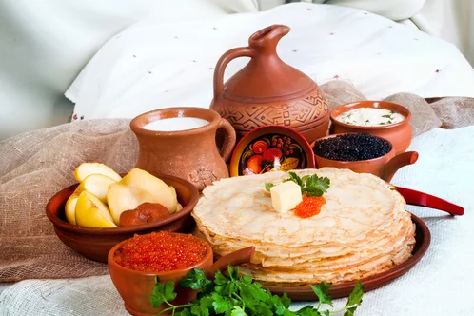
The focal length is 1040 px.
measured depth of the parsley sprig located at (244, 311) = 35.2 in
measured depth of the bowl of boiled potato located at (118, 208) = 41.8 in
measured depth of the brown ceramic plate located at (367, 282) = 38.4 in
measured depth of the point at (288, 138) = 47.6 in
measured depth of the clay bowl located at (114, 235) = 40.6 in
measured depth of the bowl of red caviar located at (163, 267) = 36.7 in
